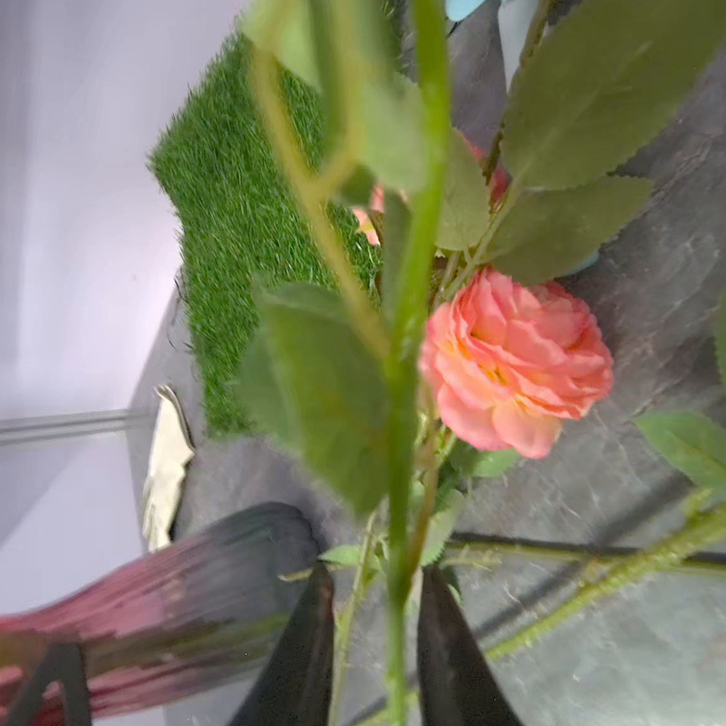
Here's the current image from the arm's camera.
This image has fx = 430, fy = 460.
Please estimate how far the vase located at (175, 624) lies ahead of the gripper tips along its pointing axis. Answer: 9.7 cm along the approach axis.
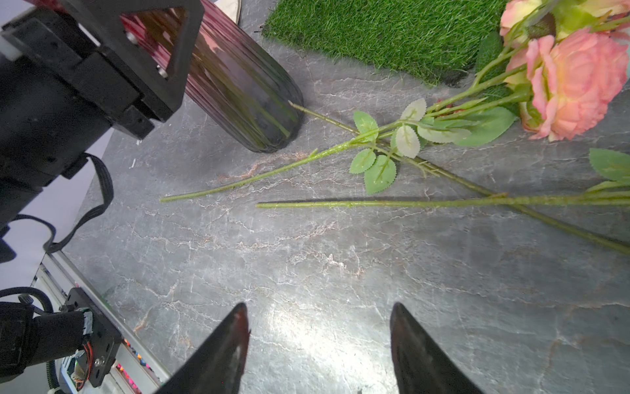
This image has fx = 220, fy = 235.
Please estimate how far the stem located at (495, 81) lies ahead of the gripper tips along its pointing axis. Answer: 13.1 cm along the approach axis.
